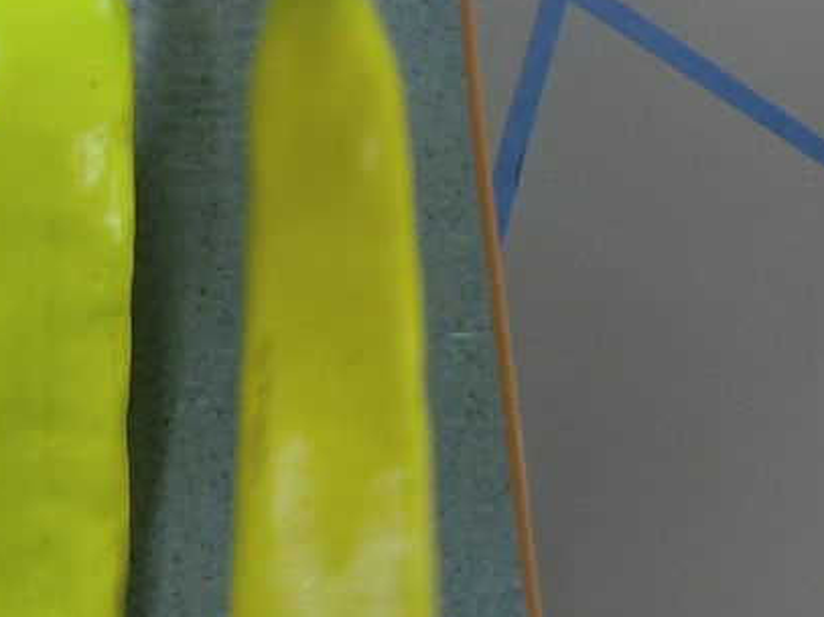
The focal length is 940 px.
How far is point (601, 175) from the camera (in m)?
0.31
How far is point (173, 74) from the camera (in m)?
0.20
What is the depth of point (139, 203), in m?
0.20
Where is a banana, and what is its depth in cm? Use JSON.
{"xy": [331, 587], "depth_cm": 17.2}
